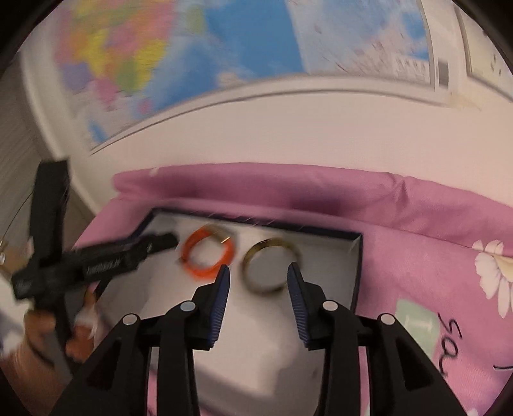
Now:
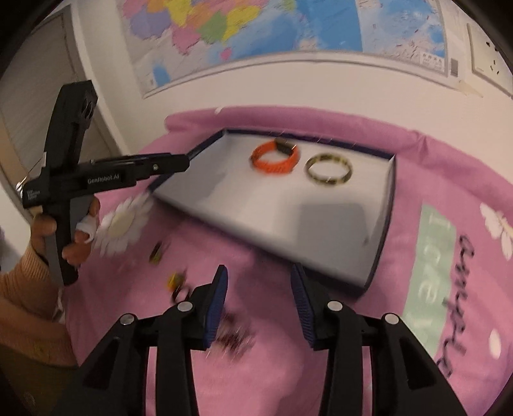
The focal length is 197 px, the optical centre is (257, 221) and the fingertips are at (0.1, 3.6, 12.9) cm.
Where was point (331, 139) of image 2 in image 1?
[271, 221]
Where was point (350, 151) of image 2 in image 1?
[298, 233]
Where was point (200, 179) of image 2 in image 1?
[133, 288]
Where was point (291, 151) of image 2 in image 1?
[224, 243]
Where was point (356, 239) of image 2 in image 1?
[303, 370]
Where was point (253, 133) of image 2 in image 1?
[184, 213]
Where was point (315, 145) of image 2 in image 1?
[254, 227]
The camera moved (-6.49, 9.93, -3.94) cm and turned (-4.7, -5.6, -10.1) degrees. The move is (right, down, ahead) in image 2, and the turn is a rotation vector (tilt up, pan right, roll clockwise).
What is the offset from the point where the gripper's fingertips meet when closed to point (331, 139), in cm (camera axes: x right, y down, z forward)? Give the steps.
Same point in image 1: (271, 221)
Lens distortion: too large to triangulate
Depth ≈ 24.0 cm
Right of the camera ≈ 10.0 cm
Down from the camera ≈ -11.2 cm
Offset = (right, down, depth) - fingertips = (10.0, -11.2, 24.0) - (0.1, 3.6, 12.9) = (9.9, -14.8, 11.1) cm
Would closing now pinch that exact spot? no
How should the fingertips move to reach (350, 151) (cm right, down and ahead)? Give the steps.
Same point in image 1: (298, 233)
Lens distortion: too large to triangulate
Depth ≈ 23.2 cm
Right of the camera ≈ 12.5 cm
Down from the camera ≈ -9.5 cm
Offset = (right, down, depth) - fingertips = (12.5, -9.5, 23.2) - (0.1, 3.6, 12.9) = (12.4, -13.1, 10.3) cm
Would closing now pinch that exact spot? no
